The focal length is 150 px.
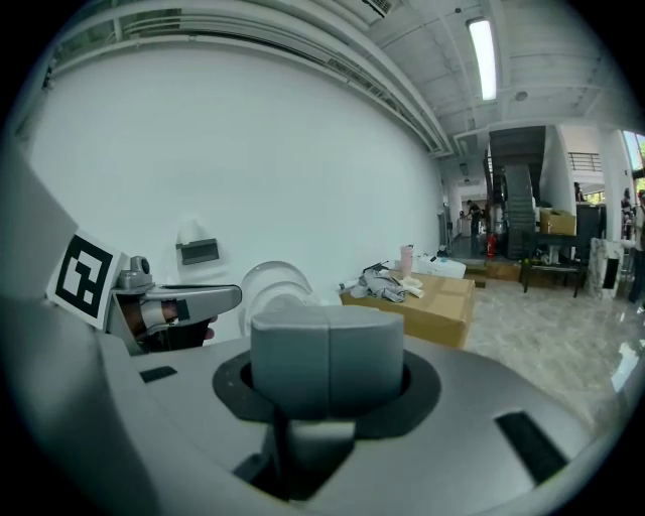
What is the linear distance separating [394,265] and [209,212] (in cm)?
153.3

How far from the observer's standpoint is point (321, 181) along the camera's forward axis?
100.8 centimetres

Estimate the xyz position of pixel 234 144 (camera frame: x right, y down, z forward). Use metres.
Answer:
(-0.492, -0.585, 0.643)

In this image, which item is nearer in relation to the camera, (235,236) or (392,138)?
(235,236)

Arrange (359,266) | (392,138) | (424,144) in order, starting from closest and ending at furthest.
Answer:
(359,266) → (392,138) → (424,144)

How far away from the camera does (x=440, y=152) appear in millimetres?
2556

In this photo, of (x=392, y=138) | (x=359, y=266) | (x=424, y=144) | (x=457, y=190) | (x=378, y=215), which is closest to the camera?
(x=359, y=266)

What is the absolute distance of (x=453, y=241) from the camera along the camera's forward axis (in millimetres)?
3010

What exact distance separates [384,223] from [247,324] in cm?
144.1

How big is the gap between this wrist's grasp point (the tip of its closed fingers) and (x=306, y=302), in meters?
0.579

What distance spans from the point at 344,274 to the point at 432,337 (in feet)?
2.370

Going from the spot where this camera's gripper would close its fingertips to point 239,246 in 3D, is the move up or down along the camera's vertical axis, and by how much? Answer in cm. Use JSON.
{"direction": "up", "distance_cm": 8.9}

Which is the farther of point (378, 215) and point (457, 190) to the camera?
point (457, 190)

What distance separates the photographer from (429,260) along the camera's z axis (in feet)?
6.426

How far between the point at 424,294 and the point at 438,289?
0.134 metres

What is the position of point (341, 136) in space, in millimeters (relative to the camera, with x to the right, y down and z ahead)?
(129, -992, 1104)

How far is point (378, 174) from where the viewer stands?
142.0 centimetres

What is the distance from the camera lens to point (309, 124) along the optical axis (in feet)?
3.009

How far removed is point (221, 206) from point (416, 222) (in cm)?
231.4

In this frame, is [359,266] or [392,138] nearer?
[359,266]

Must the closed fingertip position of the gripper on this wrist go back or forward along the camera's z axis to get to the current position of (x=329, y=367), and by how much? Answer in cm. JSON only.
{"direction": "back", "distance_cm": 5.6}

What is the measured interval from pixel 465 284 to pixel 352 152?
4.463 feet

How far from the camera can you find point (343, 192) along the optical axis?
3.706ft

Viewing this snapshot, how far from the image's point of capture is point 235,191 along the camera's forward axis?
68.0 cm

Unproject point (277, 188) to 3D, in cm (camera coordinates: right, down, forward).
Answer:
(-27.9, -37.3, 82.1)

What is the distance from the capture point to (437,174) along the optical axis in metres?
2.940

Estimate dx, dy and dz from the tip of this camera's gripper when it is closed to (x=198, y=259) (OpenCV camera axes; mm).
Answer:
(-564, -26, 457)
